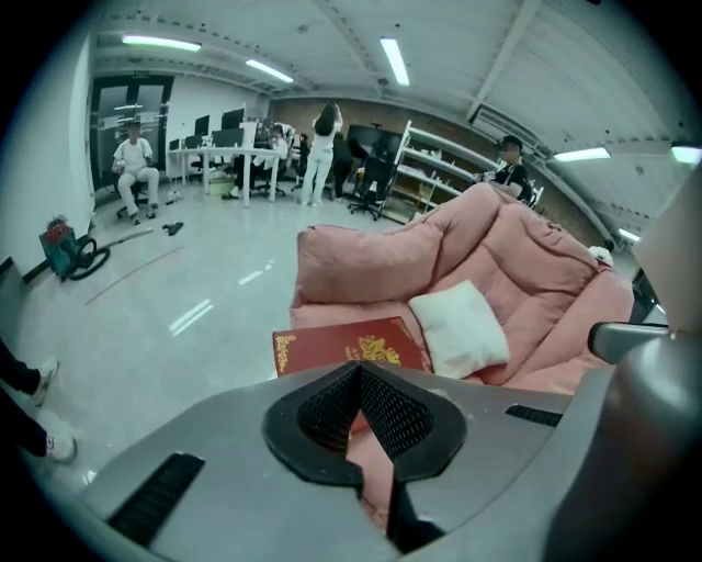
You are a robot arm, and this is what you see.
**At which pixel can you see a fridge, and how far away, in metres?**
No fridge visible.

**Compare the depth of pixel [290, 183] and pixel [437, 351]. Which is farther?**
Pixel [290, 183].

**Is pixel [384, 158] nearer the camera than pixel [306, 310] is? (yes/no)**
No.

**How far does the book lie from the point of view of this shot, in metres?**
Around 0.28 m.

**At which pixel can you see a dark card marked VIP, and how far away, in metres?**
Not in this picture.

